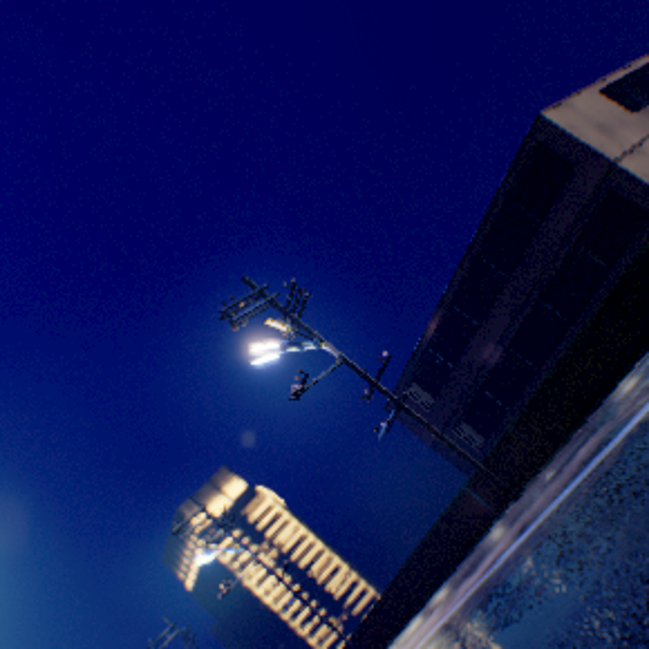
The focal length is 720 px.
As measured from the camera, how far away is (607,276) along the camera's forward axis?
2525cm

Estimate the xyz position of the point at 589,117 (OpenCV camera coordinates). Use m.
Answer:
(9.35, -7.07, 25.65)

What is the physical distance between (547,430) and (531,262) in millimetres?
11422

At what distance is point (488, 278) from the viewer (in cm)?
2922

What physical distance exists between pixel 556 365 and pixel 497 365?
48.9 ft

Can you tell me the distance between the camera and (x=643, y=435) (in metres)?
5.34

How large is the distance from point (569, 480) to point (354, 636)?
2118 centimetres

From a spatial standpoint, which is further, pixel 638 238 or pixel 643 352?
pixel 638 238

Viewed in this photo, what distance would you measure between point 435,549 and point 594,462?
600 inches

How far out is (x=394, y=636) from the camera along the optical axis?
81.0 feet

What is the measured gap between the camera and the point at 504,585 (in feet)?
20.4

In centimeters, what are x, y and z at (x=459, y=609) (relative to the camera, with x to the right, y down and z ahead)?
(172, 363, 862)

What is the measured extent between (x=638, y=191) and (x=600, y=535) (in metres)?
22.1

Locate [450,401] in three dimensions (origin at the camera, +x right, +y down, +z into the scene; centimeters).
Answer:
(587, 370, 3238)

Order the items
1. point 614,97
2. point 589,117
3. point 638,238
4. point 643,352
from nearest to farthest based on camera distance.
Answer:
point 643,352
point 638,238
point 589,117
point 614,97

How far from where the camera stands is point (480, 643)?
16.0ft

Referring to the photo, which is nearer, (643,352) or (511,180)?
(643,352)

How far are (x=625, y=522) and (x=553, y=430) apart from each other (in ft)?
45.7

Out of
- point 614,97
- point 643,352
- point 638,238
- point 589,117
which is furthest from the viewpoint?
point 614,97

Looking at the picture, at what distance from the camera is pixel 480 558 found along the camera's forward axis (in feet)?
43.6

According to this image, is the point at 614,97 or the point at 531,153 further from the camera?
the point at 614,97

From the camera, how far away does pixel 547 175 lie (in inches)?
1021

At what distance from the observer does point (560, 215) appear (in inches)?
1003
